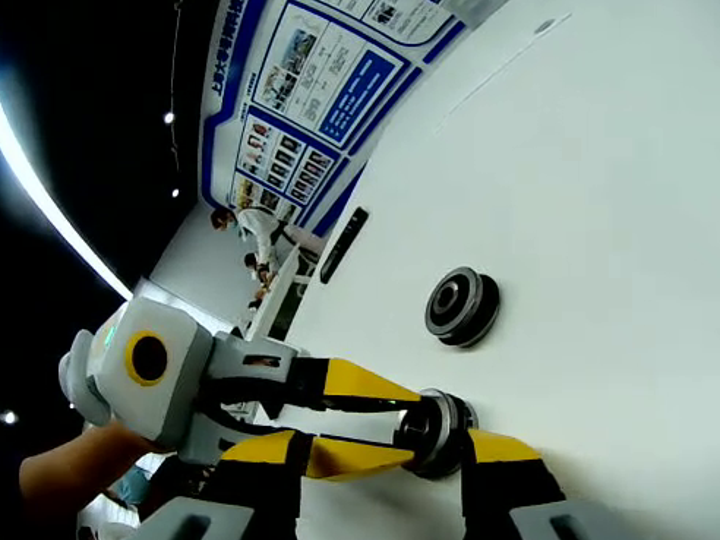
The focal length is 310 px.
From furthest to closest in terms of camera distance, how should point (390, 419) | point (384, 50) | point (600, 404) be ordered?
1. point (384, 50)
2. point (390, 419)
3. point (600, 404)

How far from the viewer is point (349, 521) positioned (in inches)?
6.14

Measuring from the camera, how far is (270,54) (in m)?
2.054

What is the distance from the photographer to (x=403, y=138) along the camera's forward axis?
0.669 meters

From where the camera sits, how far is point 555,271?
12.7 centimetres

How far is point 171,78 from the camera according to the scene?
2.195m

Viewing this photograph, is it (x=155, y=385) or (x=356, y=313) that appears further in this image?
(x=356, y=313)

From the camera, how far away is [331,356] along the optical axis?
0.353m

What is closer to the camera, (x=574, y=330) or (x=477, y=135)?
(x=574, y=330)

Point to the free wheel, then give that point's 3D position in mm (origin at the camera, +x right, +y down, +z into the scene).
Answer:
(463, 305), at (53, 18, 152)

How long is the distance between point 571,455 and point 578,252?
0.295 ft

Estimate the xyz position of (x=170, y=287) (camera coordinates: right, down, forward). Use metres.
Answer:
(-2.709, 0.208, 3.826)

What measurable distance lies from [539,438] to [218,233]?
475.1 centimetres

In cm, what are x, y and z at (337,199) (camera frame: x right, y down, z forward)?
(-26.2, -79.8, 345.4)

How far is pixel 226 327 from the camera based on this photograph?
391.8cm

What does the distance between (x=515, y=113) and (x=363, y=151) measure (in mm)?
2707

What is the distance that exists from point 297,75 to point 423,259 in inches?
102.03

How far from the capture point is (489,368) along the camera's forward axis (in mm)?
136
